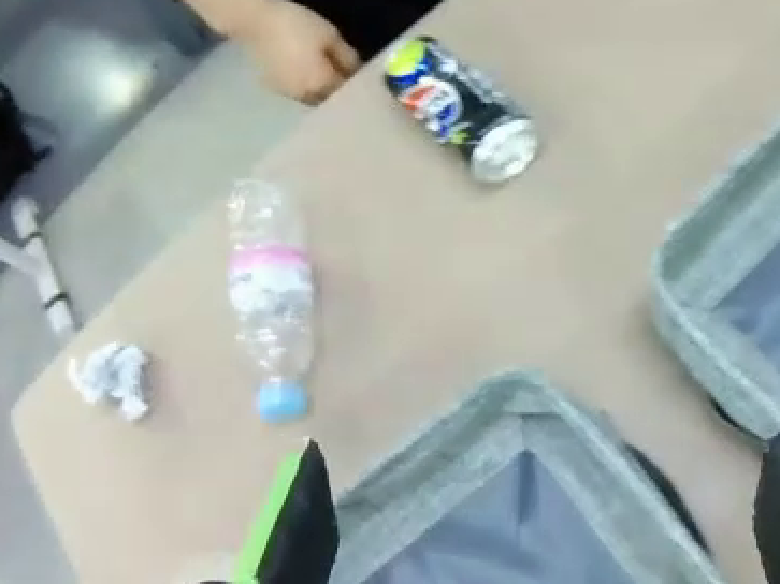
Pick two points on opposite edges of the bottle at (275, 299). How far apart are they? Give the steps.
True size ≈ 5.5 cm
Opposite edges: (230, 299), (312, 299)
Size in pixels = 312 - 230 = 82 px
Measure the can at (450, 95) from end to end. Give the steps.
True size ≈ 12.1 cm
Opposite edges: (400, 45), (523, 168)
Size in pixels = √((523 - 400)² + (168 - 45)²) = 174 px
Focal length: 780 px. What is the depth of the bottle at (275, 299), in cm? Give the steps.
Depth = focal length · true size / size in pixels = 780 · 5.5 / 82 = 52.3 cm
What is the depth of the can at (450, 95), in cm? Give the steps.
Depth = focal length · true size / size in pixels = 780 · 12.1 / 174 = 54.2 cm
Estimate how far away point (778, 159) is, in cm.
43.2
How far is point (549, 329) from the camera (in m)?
0.485
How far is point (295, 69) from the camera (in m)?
0.637
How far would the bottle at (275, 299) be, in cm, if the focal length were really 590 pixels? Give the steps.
Depth = focal length · true size / size in pixels = 590 · 5.5 / 82 = 39.6 cm
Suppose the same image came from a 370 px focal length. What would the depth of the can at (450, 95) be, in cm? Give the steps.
Depth = focal length · true size / size in pixels = 370 · 12.1 / 174 = 25.7 cm
